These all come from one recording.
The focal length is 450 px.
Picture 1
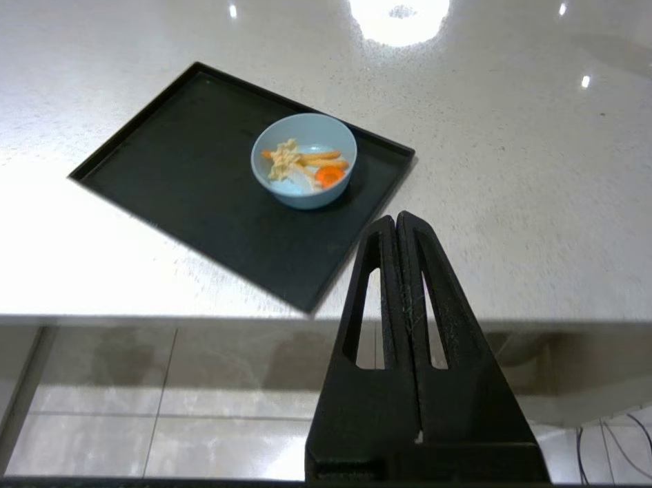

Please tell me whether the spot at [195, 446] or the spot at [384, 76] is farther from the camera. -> the spot at [195, 446]
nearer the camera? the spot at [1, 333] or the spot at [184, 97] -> the spot at [184, 97]
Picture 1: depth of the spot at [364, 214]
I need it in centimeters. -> 50.1 centimetres
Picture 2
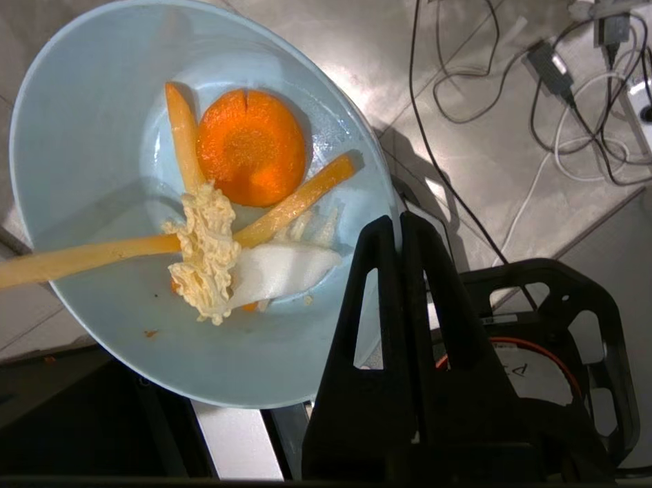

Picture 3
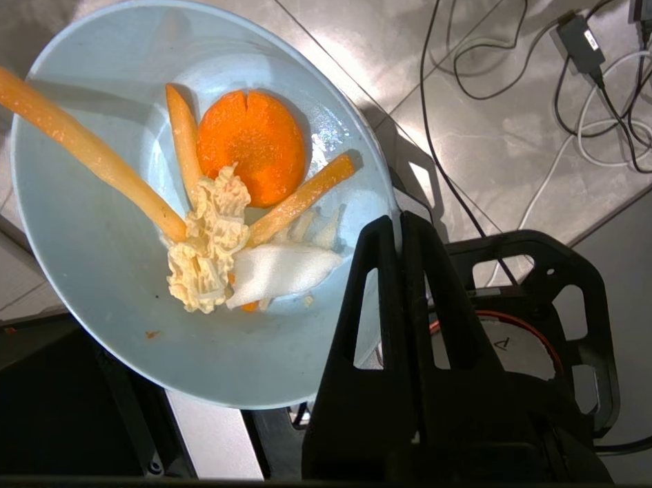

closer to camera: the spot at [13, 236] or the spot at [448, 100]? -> the spot at [448, 100]
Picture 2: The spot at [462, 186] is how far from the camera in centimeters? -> 109.4 centimetres
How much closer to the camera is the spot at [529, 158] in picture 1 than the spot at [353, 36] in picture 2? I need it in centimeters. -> 48.6 centimetres
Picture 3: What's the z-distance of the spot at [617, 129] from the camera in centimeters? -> 93.7 centimetres
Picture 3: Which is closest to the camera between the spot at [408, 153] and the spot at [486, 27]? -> the spot at [486, 27]
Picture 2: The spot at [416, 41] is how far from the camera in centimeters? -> 98.9 centimetres
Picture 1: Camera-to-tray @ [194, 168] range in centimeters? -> 55.8 centimetres
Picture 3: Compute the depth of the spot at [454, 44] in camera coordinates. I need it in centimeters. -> 93.0 centimetres
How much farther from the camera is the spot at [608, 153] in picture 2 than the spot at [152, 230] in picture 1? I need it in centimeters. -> 47.6 centimetres
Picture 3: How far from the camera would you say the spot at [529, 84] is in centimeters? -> 93.5 centimetres
